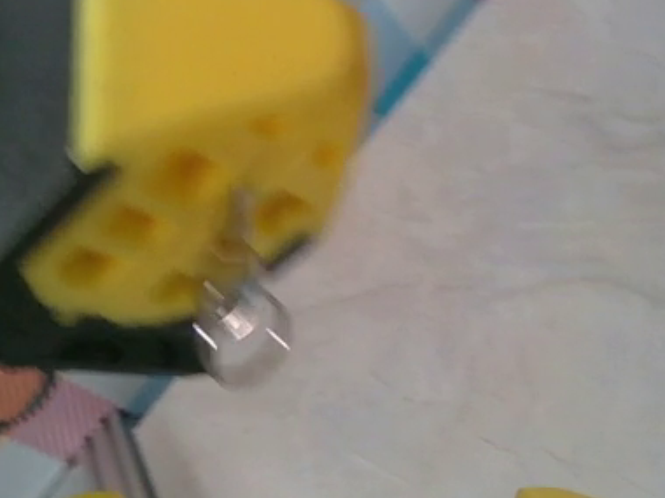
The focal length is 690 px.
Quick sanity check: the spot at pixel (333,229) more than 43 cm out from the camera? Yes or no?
Yes.
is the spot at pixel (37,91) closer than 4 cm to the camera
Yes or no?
No.
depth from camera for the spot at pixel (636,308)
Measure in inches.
15.7
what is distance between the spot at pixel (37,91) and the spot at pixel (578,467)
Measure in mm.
351
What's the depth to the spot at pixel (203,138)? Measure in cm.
8.8
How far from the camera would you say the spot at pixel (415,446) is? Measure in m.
0.445
